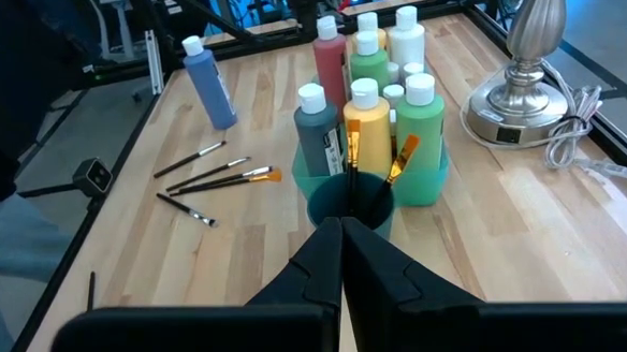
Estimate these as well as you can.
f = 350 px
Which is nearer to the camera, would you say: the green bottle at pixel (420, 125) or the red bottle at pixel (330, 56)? The green bottle
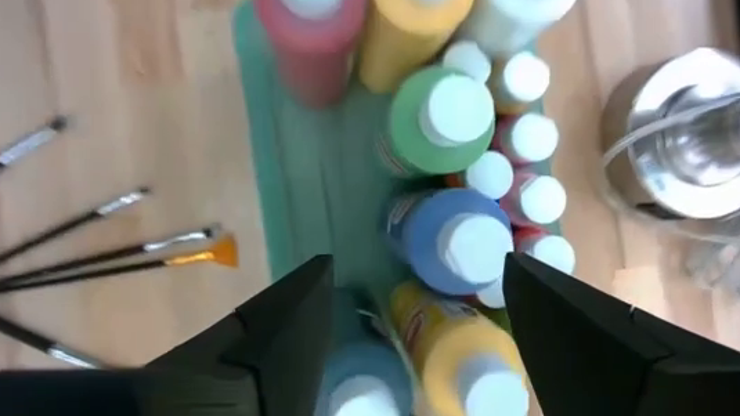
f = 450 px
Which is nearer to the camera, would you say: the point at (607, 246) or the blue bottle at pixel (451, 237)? The blue bottle at pixel (451, 237)
